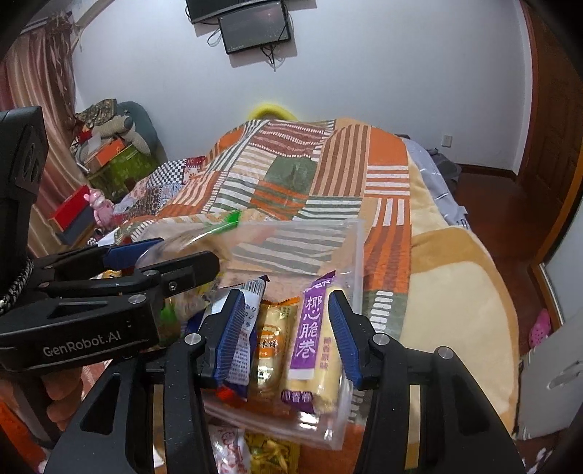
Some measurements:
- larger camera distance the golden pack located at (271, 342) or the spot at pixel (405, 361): the golden pack located at (271, 342)
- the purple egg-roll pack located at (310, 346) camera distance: 6.0 in
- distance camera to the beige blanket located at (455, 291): 6.5 in
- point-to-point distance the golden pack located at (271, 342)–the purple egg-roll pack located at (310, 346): 1.3 in
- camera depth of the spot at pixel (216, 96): 48.4 in
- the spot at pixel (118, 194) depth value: 50.3 in
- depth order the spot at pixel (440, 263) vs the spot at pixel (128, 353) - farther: the spot at pixel (440, 263)
